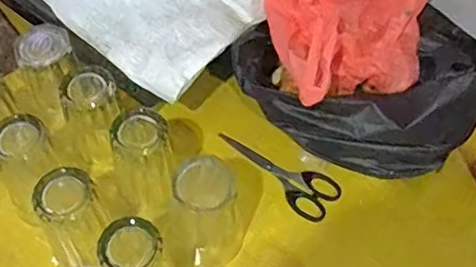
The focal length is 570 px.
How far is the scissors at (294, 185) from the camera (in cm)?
65.4
